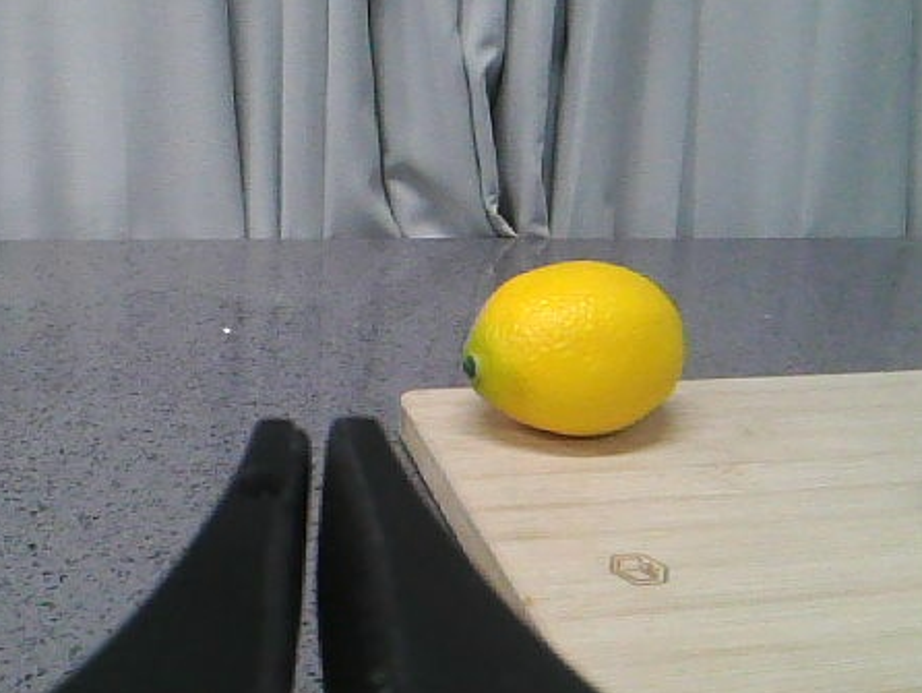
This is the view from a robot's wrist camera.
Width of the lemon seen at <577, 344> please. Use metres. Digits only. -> 0.082
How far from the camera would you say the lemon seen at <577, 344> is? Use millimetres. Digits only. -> 364
